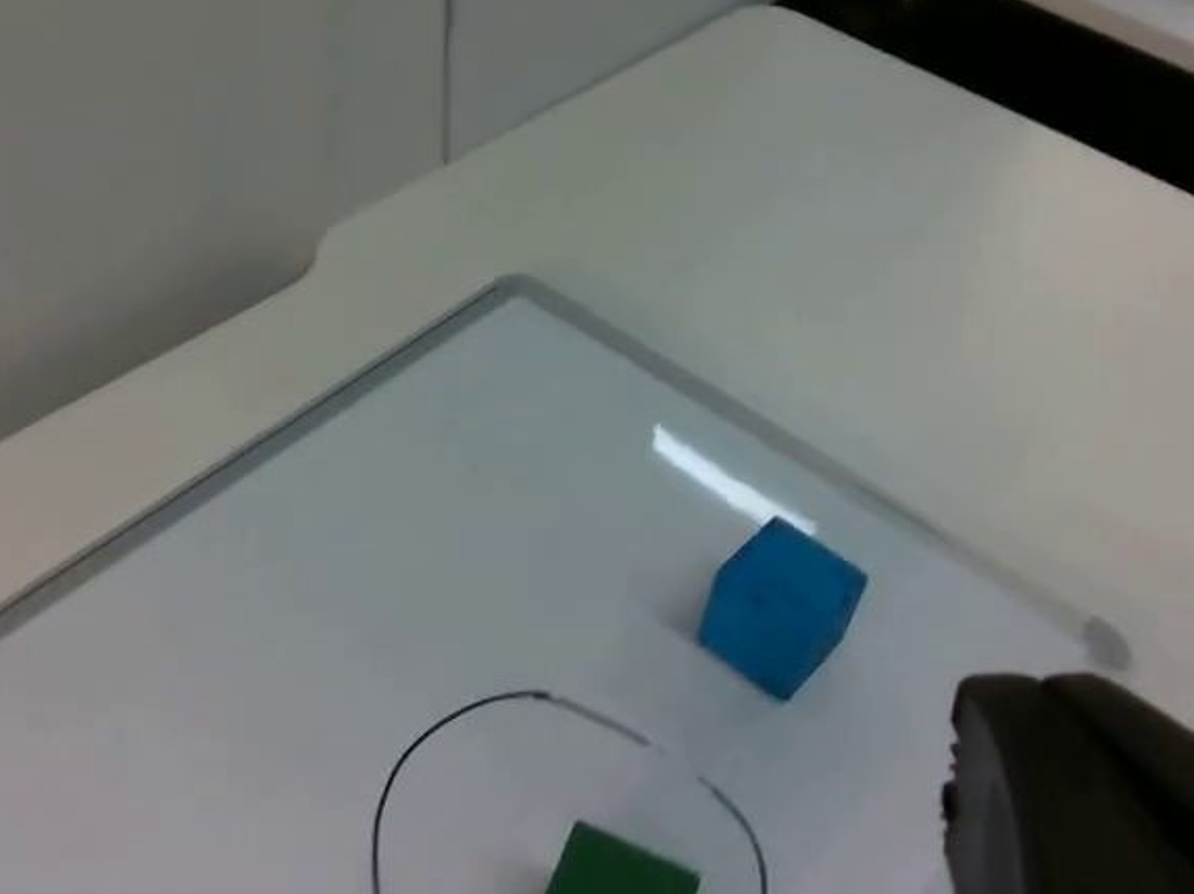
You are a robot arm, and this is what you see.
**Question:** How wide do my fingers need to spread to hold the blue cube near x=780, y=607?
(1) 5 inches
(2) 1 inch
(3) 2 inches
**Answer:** 3

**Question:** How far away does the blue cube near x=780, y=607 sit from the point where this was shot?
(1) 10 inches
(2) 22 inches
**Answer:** 2

